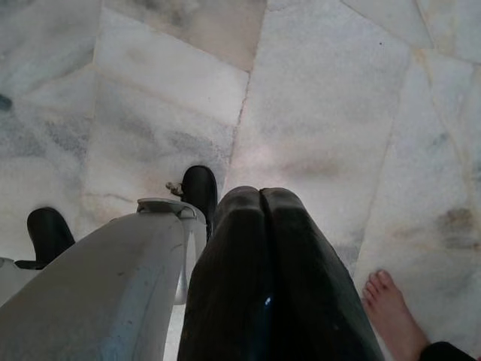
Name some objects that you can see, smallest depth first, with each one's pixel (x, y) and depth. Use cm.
- black shoe: [50, 235]; 60.1 cm
- black shoe: [198, 183]; 60.9 cm
- small dark object: [176, 189]; 62.9 cm

